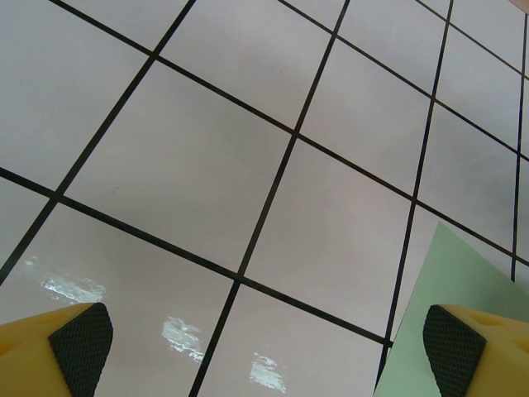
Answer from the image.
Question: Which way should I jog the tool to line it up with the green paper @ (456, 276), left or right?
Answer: Right

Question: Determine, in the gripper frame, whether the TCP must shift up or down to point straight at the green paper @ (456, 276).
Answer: Down

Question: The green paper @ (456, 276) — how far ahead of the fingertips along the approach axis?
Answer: About 11.3 centimetres

